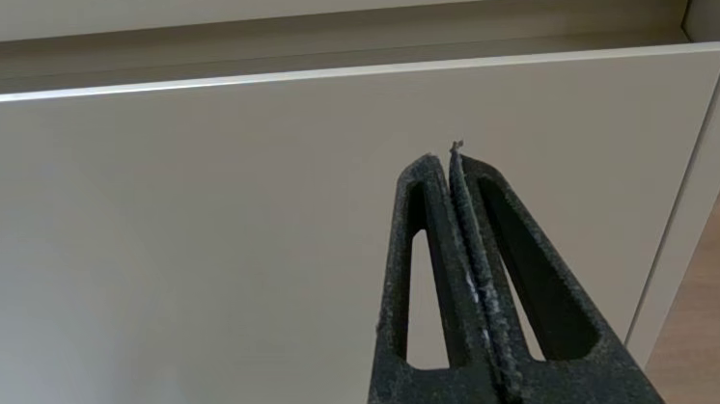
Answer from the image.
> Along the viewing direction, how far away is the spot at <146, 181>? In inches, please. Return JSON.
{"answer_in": 10.3}
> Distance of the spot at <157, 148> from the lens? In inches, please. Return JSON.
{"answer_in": 9.8}
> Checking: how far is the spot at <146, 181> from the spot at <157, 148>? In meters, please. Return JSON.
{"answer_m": 0.019}
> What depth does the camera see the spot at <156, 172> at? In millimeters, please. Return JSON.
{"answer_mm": 257}
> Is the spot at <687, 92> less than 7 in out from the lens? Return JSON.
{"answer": false}
